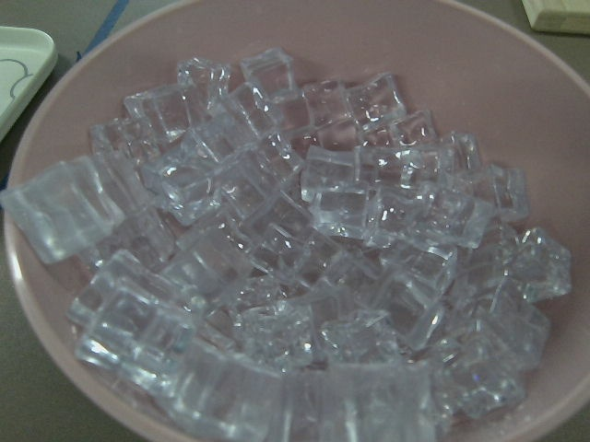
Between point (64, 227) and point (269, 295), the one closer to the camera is point (64, 227).
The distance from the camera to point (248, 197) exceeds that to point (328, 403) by 2.8 in.
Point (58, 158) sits 6.1 in from the camera.
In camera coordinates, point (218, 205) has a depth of 7.4 in.
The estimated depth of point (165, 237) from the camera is 6.8 in.
